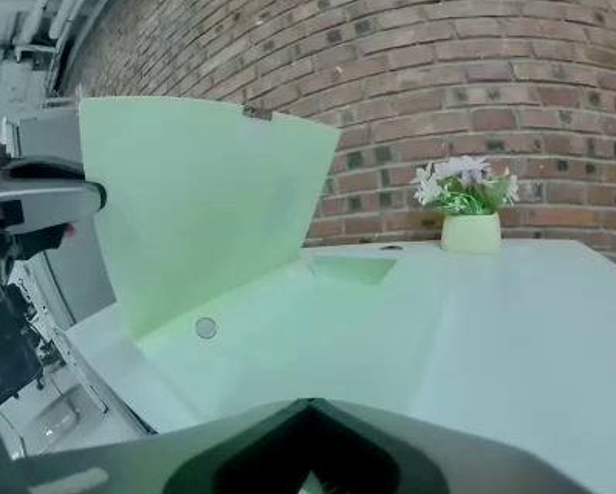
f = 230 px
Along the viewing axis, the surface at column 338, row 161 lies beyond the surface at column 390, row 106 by 0.101 meters.
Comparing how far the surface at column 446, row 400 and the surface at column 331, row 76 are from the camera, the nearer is the surface at column 446, row 400.
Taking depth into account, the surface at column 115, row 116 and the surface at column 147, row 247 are 0.119 meters apart.
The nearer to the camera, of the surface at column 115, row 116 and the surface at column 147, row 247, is the surface at column 115, row 116.
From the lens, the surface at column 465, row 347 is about 0.194 meters away.
